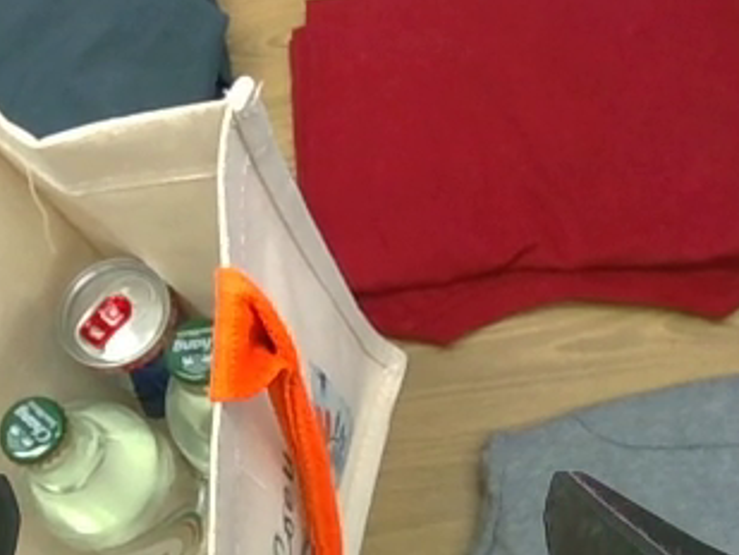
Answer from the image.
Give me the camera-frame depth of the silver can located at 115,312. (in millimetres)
402 mm

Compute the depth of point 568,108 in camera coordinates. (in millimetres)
560 mm

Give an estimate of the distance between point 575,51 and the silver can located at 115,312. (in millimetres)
324 mm

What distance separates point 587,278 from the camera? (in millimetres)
519 mm

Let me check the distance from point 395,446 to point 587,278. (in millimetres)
138 mm

